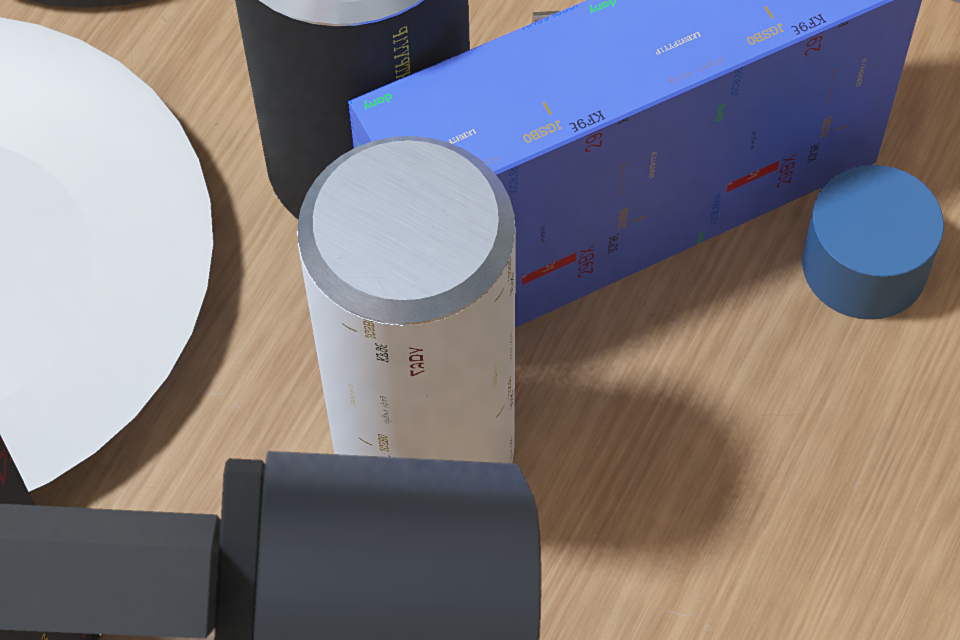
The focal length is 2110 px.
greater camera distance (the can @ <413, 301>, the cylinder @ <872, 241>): the cylinder
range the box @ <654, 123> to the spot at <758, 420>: 104 millimetres
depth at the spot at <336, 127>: 602 millimetres
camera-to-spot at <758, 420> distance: 632 millimetres
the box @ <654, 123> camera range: 583 millimetres
